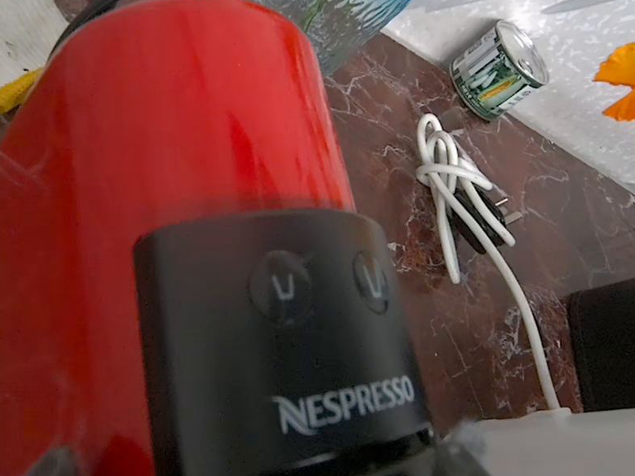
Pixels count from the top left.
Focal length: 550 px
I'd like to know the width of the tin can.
0.090 metres

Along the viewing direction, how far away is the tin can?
0.541 metres

